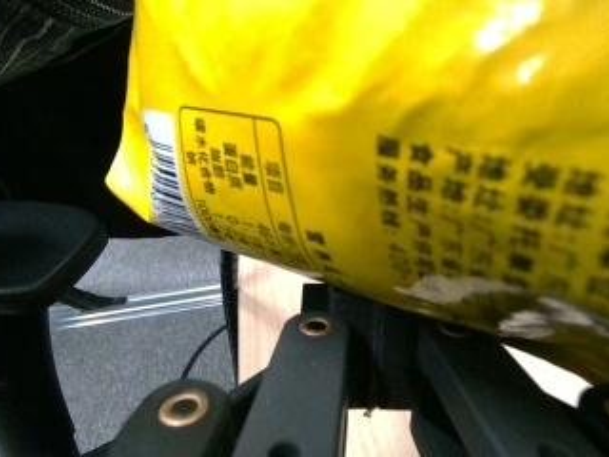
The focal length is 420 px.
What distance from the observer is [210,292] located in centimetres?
121.2

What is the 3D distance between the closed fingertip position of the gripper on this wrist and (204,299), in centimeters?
114.3

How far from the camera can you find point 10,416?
1.136 feet

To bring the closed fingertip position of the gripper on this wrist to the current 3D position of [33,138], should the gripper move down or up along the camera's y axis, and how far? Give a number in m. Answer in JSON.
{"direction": "up", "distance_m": 0.184}

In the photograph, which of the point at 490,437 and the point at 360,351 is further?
the point at 360,351

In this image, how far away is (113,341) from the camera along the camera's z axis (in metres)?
1.100

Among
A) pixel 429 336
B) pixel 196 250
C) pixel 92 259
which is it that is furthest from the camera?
pixel 196 250

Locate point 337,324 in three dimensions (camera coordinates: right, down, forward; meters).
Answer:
(0.006, 0.017, 0.074)

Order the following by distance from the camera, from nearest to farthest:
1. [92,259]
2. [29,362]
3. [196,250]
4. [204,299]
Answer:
1. [92,259]
2. [29,362]
3. [204,299]
4. [196,250]

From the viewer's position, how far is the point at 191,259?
1351mm

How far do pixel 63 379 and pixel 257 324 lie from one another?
994mm

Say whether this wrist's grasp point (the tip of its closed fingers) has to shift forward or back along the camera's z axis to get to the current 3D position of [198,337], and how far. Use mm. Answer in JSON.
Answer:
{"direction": "forward", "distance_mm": 981}

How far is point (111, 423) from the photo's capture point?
90.4 centimetres

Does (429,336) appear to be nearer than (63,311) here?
Yes

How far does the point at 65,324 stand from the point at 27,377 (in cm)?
96.3

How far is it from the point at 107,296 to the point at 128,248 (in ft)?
0.766

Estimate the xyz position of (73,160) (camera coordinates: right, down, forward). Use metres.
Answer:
(-0.480, -0.141, 0.874)

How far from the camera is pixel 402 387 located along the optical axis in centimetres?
7.9

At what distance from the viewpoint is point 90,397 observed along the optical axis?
96.5cm

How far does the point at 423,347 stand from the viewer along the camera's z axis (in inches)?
2.91

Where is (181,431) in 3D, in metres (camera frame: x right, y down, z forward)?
(-0.016, 0.026, 0.053)

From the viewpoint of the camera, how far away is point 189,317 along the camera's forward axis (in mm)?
1155

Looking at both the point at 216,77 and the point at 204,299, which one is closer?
the point at 216,77

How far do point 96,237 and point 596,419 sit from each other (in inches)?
11.31

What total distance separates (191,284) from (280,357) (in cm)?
124.9

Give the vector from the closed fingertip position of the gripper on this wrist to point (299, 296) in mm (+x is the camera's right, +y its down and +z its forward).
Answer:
(-16, 36, 151)

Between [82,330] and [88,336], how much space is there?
0.112 ft
